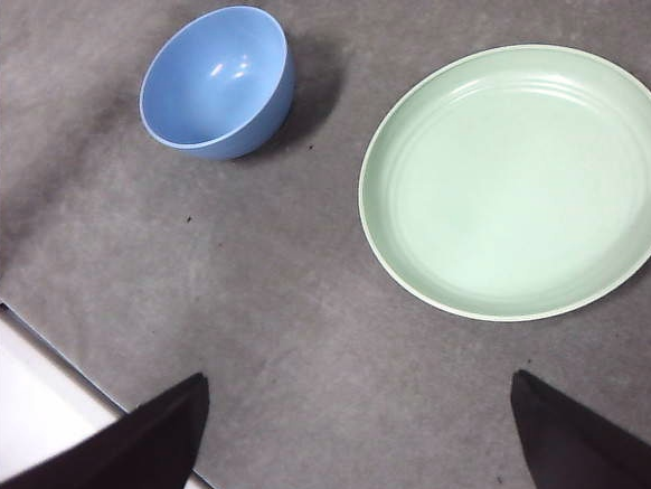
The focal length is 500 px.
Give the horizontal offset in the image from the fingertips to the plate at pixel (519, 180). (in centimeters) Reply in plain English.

Close to 10.9 cm right.

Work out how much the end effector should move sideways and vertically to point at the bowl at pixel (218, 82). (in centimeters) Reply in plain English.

The offset is 12.9 cm left and 6.2 cm up.

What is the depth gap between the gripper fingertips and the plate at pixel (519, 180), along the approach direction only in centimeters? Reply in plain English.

The plate at pixel (519, 180): 24.2 cm.

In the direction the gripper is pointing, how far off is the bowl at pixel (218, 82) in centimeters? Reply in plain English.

Roughly 38.8 cm.

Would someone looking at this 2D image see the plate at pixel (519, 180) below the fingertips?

No.

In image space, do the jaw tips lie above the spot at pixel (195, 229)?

No.

